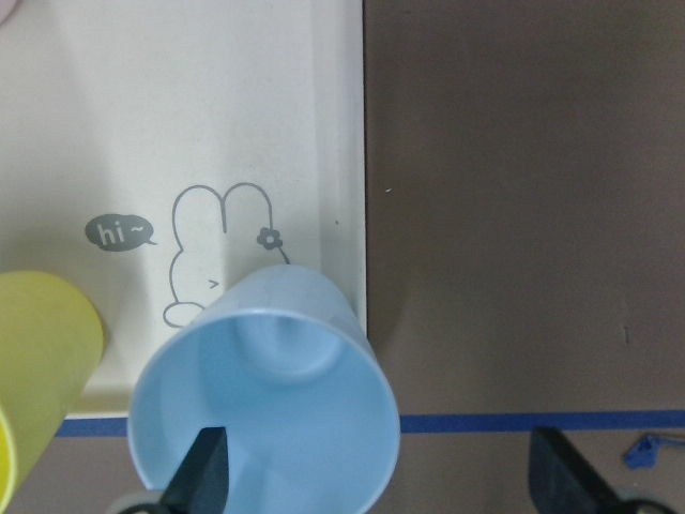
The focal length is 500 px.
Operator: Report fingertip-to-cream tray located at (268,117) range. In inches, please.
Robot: 5.0
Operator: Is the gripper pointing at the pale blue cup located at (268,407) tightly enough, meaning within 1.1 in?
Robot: nope
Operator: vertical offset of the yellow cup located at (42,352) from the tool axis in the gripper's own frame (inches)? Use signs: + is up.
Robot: 1.0
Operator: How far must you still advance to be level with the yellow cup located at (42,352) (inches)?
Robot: 0.3
